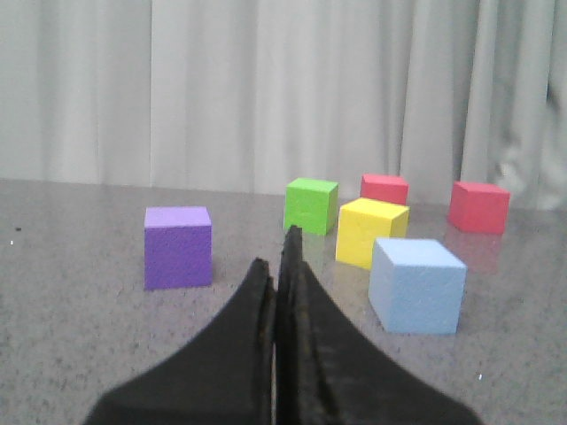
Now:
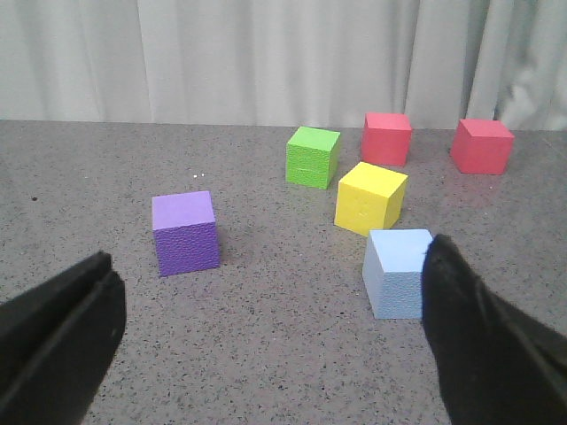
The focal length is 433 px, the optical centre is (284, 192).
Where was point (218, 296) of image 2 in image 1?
[208, 307]
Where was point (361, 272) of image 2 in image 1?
[367, 294]
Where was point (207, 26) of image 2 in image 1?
[214, 95]
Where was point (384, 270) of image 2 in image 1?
[394, 263]
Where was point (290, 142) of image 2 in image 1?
[288, 186]
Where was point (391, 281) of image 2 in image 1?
[402, 277]
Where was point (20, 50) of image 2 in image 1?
[32, 111]
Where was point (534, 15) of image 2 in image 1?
[512, 98]
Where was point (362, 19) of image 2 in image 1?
[356, 95]
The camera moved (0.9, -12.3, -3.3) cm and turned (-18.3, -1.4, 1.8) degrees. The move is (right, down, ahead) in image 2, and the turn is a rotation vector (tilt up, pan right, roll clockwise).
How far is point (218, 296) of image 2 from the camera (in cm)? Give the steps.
Match in image 1: (208, 307)
Lens distortion: small
With the camera's turn undone = (208, 307) rotated by (18.3, 1.4, -1.8) degrees = (223, 168)
Parallax in y = 168 - 296 = -128 px
Pixels from centre = 168 - 192 = -24 px
Depth = (focal length · move down - pixels from centre · move ahead) / parallax = (433 · (-12.3) - (-24) · (-3.3)) / (-128) = (-5325.9 - 79.2) / (-128) = -5405.1 / (-128) = 42.2 cm
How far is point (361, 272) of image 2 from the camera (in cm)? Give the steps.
Match in image 1: (367, 294)
Lens distortion: small
With the camera's turn undone = (367, 294) rotated by (18.3, 1.4, -1.8) degrees = (377, 151)
Parallax in y = 151 - 272 = -121 px
Pixels from centre = 151 - 192 = -41 px
Depth = (focal length · move down - pixels from centre · move ahead) / parallax = (433 · (-12.3) - (-41) · (-3.3)) / (-121) = (-5325.9 - 135.3) / (-121) = -5461.2 / (-121) = 45.1 cm
